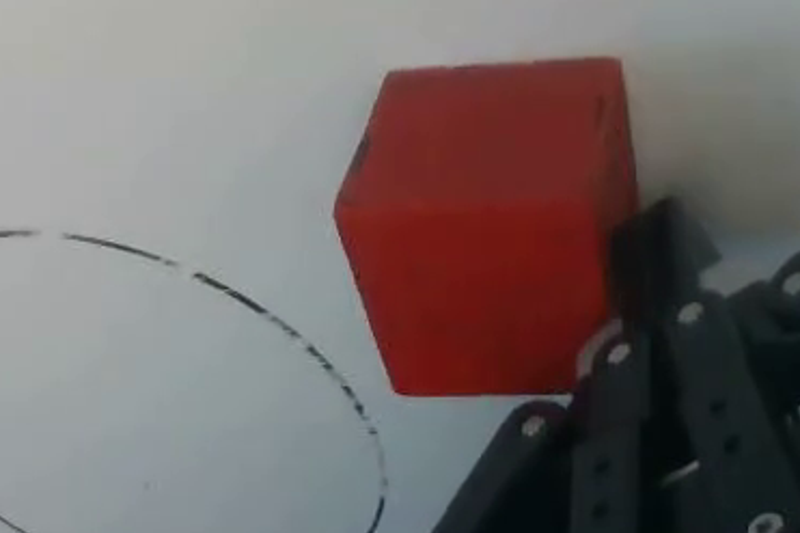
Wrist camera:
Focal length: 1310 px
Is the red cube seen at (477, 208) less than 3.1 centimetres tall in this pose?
no
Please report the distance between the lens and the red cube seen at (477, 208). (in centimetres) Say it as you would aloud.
twenty-four centimetres
